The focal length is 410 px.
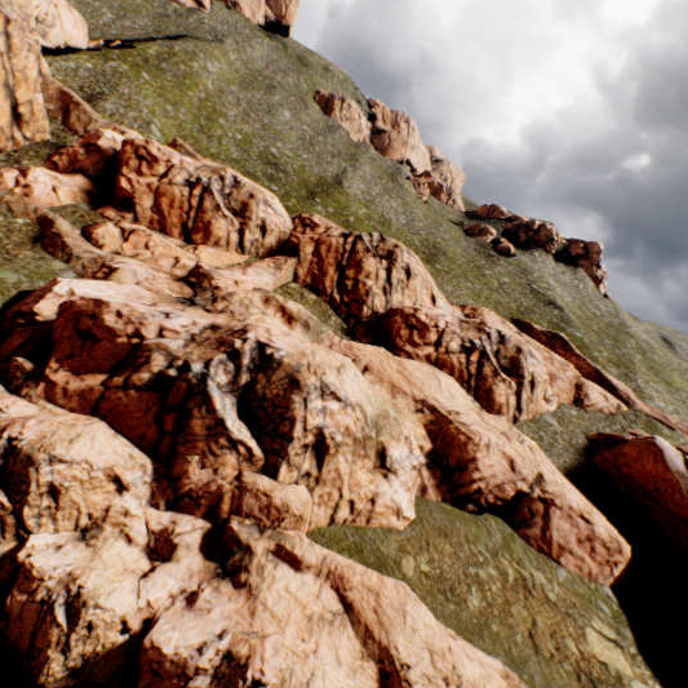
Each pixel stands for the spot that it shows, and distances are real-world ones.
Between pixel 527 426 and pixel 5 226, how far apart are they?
149 feet

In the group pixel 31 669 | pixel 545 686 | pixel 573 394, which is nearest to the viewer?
pixel 31 669

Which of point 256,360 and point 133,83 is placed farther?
point 133,83

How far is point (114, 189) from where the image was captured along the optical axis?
133ft

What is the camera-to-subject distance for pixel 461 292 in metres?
57.4

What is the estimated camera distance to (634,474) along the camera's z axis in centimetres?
3299

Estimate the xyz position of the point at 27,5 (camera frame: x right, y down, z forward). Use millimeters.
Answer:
(-28353, -30495, 37168)

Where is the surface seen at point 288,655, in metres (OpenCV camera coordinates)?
(-1.83, 10.40, 14.37)

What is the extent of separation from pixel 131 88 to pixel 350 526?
202ft

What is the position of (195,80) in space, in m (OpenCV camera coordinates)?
(-24.05, -43.04, 66.68)

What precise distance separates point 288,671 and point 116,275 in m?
26.3

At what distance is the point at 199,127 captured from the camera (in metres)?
61.9

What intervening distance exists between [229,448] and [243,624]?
6638 mm

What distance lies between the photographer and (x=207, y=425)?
745 inches

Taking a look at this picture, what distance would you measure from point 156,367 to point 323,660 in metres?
13.6

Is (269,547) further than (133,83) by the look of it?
No

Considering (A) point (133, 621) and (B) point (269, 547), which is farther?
(B) point (269, 547)

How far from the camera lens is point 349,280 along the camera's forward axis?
4145 centimetres

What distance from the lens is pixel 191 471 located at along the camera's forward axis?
1850 centimetres

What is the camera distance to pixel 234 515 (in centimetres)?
1861

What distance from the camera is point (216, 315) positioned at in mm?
28667

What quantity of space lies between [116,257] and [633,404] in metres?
55.7

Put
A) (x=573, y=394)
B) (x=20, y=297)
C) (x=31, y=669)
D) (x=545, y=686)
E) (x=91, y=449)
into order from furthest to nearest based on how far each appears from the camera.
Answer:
1. (x=573, y=394)
2. (x=20, y=297)
3. (x=545, y=686)
4. (x=91, y=449)
5. (x=31, y=669)
